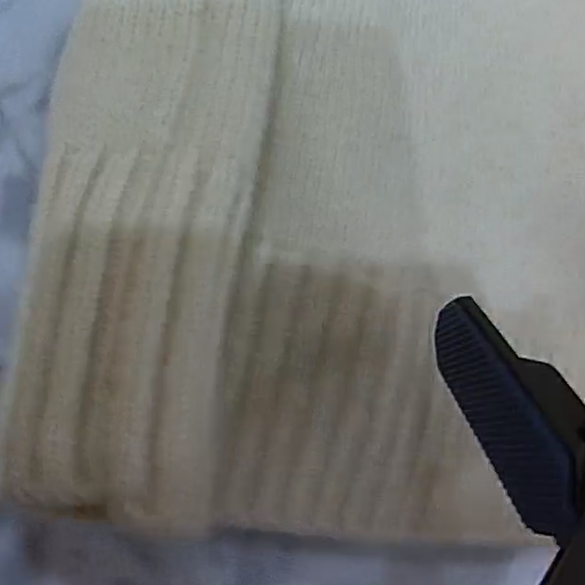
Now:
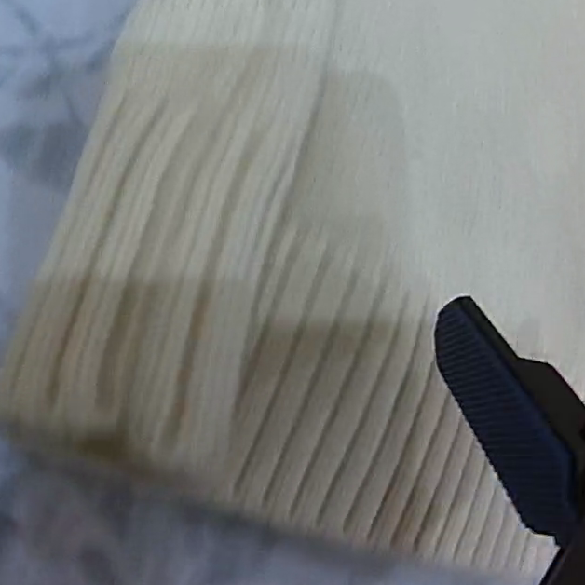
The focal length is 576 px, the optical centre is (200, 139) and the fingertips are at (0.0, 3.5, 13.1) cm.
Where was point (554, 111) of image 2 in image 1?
[537, 59]
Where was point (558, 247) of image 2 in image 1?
[555, 206]
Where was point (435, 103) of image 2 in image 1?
[405, 81]
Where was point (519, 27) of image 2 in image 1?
out of view
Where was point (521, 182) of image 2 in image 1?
[508, 145]
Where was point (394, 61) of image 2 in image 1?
[356, 45]
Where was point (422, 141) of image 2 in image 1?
[395, 125]
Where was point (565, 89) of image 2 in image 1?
[546, 33]
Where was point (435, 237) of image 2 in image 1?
[423, 221]
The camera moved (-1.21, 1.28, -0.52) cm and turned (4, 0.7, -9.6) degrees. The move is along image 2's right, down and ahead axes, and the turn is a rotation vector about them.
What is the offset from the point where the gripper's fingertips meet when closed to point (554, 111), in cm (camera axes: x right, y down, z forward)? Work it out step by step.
Same point in image 1: (537, 59)
Lens distortion: significant, but it mostly cancels in the depth
Without the rotation = (537, 59) rotated by (-4, -0.7, 9.6) degrees = (532, 156)
Shift in y = 156 - 111 = 45 px
Pixels from centre = 156 - 139 = 17 px
Depth = (focal length · move down - pixels from centre · move ahead) / shift = (576 · 1.28 - 17 · (-0.52)) / 45 = (737.28 - (-8.84)) / 45 = 746.12 / 45 = 16.6 cm
Right of the camera ≈ 11.8 cm
Down from the camera ≈ -0.9 cm
From the fingertips = (right, down, depth) - fingertips = (11.8, -0.9, 16.6) - (0.0, 3.5, 13.1) = (11.8, -4.4, 3.5) cm
Between the fingers? no
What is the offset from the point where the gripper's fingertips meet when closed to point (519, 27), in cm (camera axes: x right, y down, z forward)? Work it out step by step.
Same point in image 1: out of view, so can't triangulate
Depth ≈ 18.6 cm
Right of the camera ≈ 11.7 cm
Down from the camera ≈ -4.1 cm
From the fingertips = (right, down, depth) - fingertips = (11.7, -4.1, 18.6) - (0.0, 3.5, 13.1) = (11.7, -7.6, 5.5) cm
Between the fingers? no
